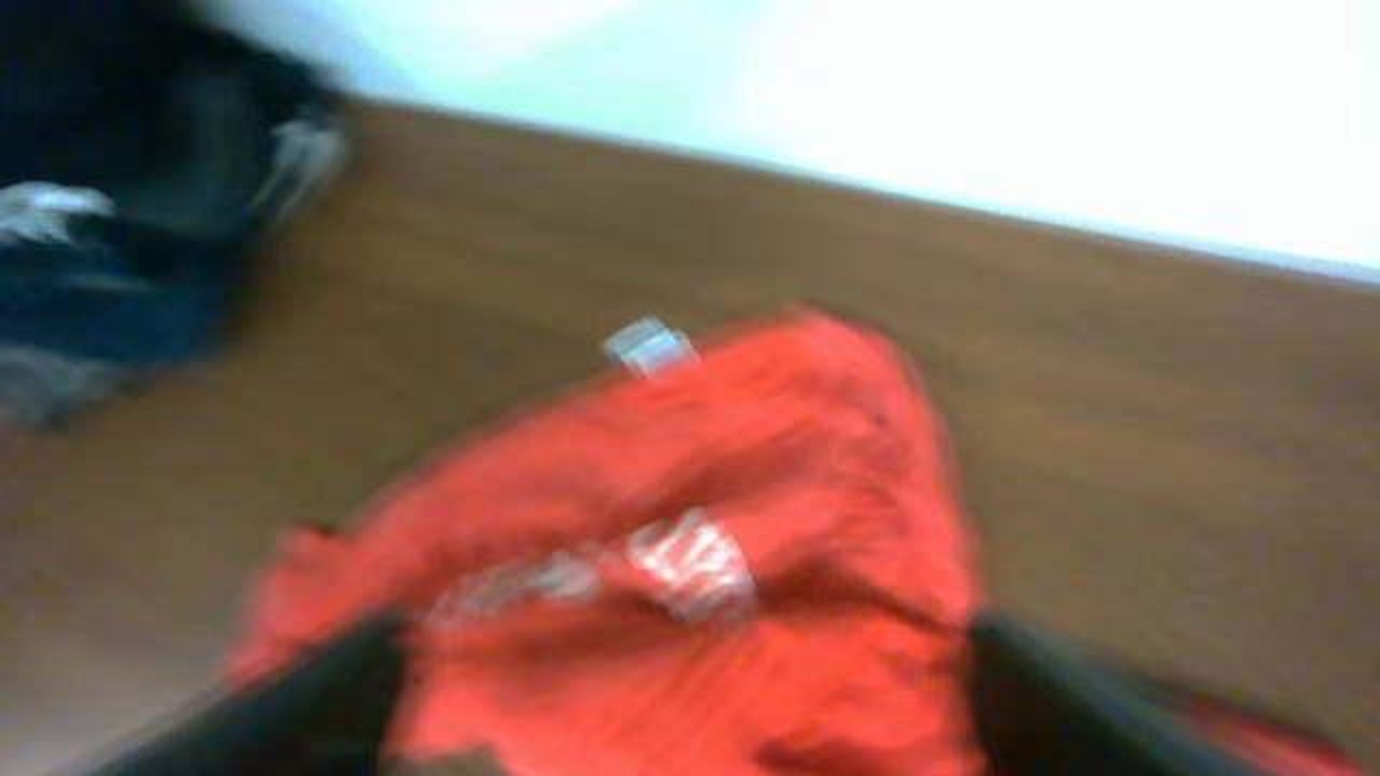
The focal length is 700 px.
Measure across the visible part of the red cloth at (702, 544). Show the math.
True size ≈ 38.1 cm
Opposite edges: (287, 544), (969, 544)
Apparent size = 969 - 287 = 682 px
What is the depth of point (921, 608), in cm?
32.7
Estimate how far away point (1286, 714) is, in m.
0.296
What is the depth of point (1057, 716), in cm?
6.8
